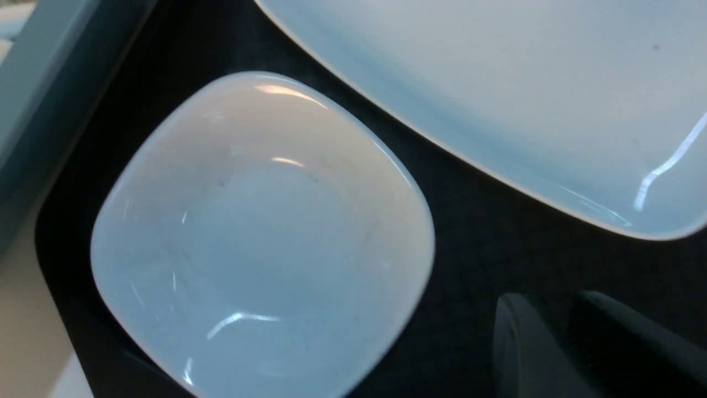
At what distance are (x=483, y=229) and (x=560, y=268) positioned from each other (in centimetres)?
4.0

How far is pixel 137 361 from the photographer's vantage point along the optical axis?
22.5 centimetres

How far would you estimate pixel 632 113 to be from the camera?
235 millimetres

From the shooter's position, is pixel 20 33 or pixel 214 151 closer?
pixel 20 33

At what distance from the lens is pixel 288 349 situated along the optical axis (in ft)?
0.72

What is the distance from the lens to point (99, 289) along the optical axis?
0.685ft

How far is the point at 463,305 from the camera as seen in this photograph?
9.20 inches

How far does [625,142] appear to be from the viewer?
23.4 cm

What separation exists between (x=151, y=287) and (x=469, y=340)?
145 millimetres

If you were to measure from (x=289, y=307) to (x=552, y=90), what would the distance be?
160 millimetres

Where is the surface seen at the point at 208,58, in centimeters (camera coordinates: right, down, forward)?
(-7.0, -7.0, 23.9)

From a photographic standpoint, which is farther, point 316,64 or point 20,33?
point 316,64

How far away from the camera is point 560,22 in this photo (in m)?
0.24

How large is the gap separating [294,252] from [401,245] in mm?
51

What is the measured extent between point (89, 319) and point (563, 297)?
217mm

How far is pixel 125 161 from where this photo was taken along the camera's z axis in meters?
0.24

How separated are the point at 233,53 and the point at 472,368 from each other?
18.6cm

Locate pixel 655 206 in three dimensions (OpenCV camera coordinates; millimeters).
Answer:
(136, 1, 227)

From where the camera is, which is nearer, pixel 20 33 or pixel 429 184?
pixel 20 33

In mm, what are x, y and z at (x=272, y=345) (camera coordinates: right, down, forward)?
(-37, 63, 222)

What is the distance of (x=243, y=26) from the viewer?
0.784 feet
